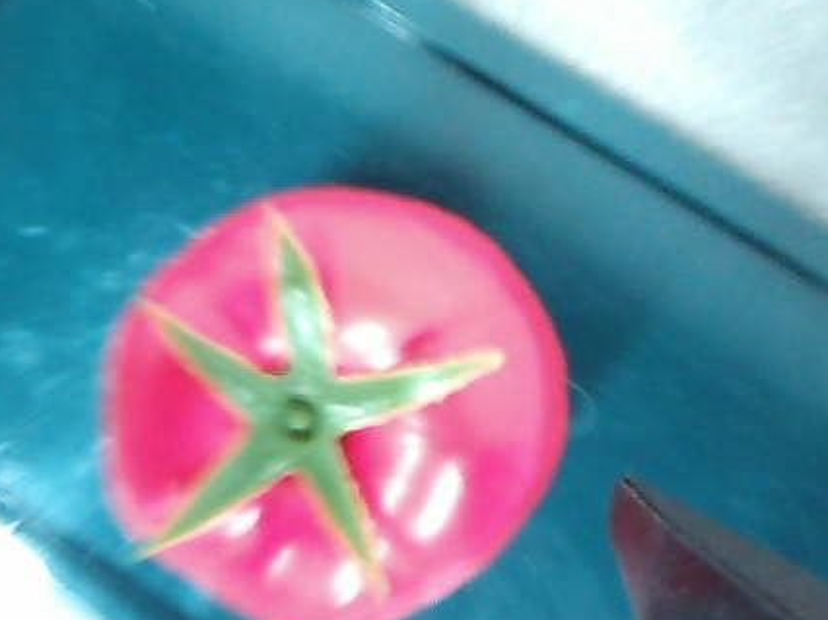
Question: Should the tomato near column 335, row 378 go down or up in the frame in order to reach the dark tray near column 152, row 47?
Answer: Up.

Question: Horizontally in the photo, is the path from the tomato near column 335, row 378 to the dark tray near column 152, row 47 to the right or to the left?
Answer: Left.

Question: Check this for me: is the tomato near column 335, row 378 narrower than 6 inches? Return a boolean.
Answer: True

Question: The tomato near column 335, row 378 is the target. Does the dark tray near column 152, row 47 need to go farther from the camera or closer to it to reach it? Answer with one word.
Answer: Closer.

